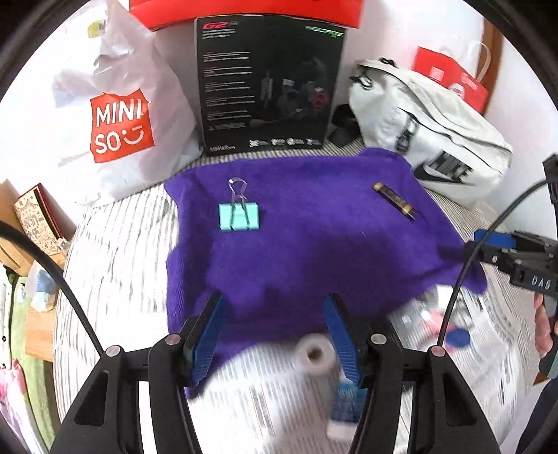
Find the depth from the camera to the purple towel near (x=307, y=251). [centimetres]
22.2cm
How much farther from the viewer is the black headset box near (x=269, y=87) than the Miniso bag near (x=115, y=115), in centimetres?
9.6cm
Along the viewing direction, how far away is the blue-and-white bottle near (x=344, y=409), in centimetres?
12.4cm
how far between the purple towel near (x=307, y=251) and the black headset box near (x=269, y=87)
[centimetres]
23.7cm
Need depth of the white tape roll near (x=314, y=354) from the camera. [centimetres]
14.3cm
